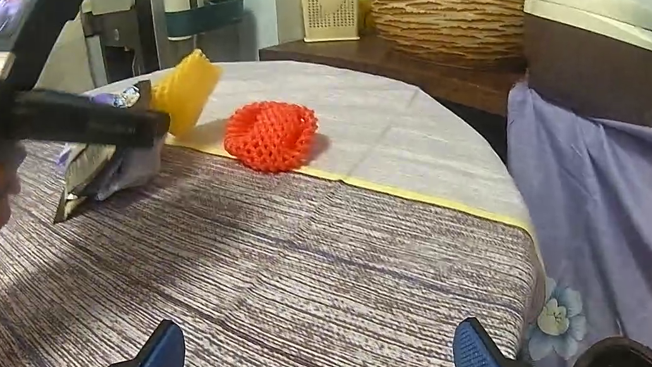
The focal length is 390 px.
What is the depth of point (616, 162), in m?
0.400
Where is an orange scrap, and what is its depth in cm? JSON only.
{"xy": [270, 136], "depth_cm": 32.8}
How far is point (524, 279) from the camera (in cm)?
22.2
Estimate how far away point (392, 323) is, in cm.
20.1
